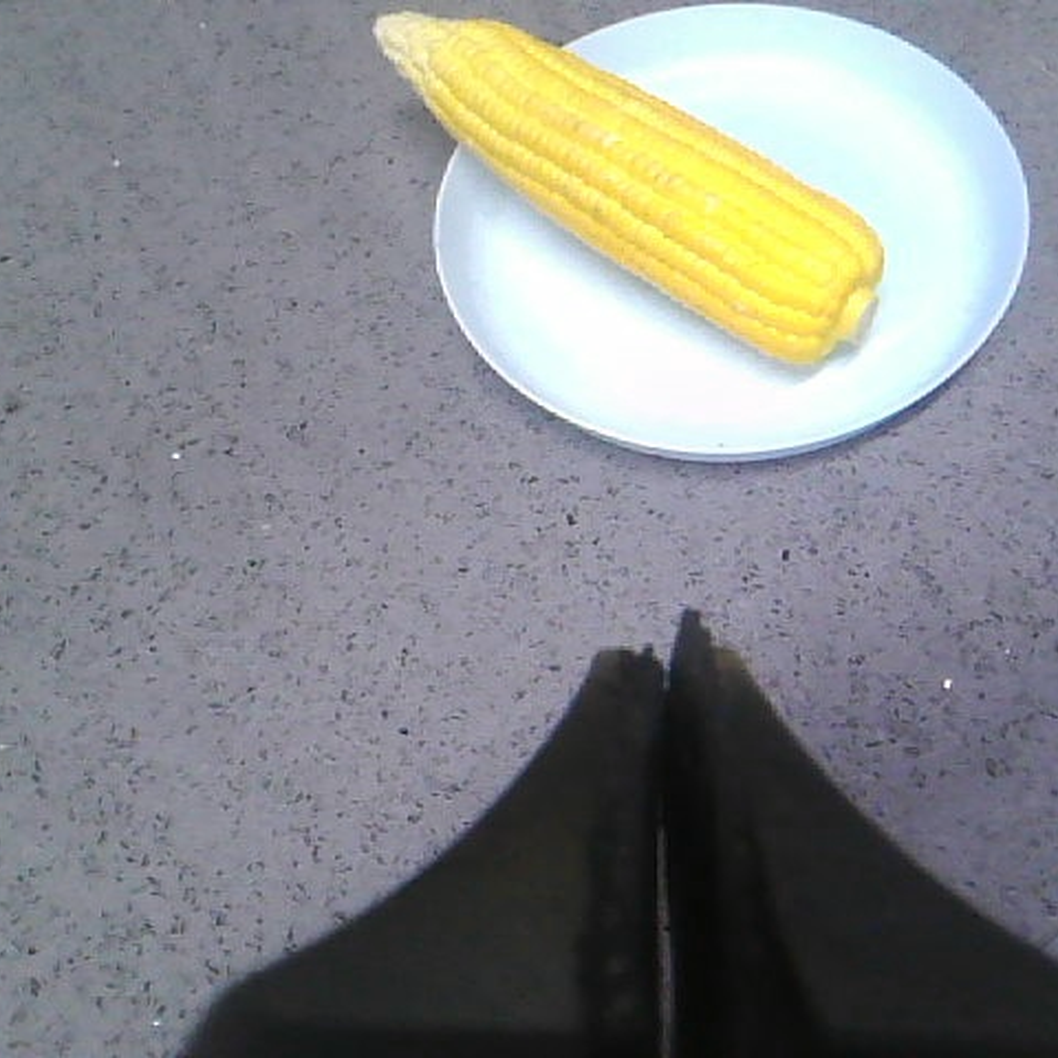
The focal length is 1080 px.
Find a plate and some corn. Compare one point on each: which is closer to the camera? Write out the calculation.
Plate: pixel (829, 93), depth ~ 37.8 cm
Corn: pixel (746, 243), depth ~ 29.5 cm
Compare the depths: 29.5 < 37.8
Closer to the camera: corn
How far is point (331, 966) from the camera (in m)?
0.061
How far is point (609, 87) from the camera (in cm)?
31.8
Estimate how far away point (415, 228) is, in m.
0.369
